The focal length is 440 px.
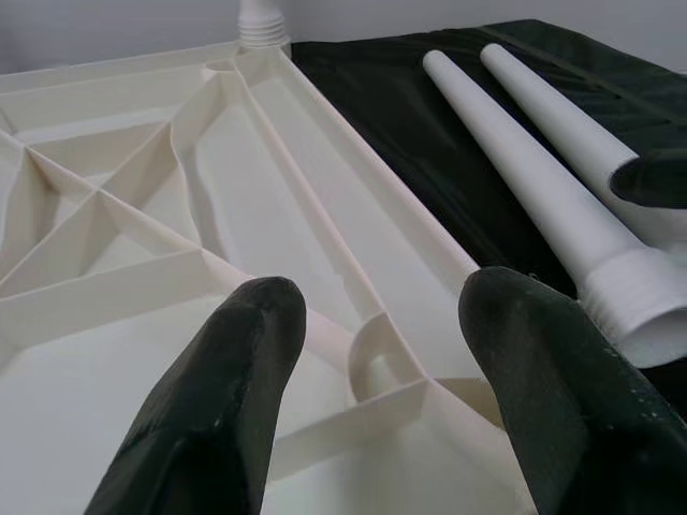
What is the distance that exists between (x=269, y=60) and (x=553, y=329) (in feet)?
1.436

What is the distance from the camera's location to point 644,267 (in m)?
0.190

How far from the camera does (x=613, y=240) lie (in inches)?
8.11

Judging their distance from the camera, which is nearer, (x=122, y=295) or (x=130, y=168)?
(x=122, y=295)

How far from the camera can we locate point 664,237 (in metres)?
0.225

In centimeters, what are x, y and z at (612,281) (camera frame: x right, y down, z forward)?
(11.8, 1.1, 19.2)

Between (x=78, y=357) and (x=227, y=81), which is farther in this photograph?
(x=227, y=81)

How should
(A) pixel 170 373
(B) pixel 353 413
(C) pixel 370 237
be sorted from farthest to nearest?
(C) pixel 370 237 → (B) pixel 353 413 → (A) pixel 170 373

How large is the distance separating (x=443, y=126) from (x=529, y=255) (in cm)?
17.1

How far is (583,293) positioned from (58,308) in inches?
9.69

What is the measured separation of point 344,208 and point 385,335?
11.1 cm

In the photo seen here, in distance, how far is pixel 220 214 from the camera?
274 millimetres

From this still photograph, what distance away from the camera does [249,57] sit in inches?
16.75

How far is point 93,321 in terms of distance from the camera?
0.209 m

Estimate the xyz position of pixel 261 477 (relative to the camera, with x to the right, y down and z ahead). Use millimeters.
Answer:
(-14, 36, 70)

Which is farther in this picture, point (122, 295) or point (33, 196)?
point (33, 196)

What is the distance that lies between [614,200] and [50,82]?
1.496 ft

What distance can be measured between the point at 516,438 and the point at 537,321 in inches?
0.91

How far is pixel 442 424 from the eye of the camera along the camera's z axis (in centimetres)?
15.4

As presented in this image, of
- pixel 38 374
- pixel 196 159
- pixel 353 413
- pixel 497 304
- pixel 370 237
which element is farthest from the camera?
pixel 196 159

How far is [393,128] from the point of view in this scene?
0.372 metres

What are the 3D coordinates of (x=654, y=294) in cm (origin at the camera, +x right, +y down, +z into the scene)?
(12.9, 1.6, 18.1)

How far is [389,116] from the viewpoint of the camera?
389 millimetres
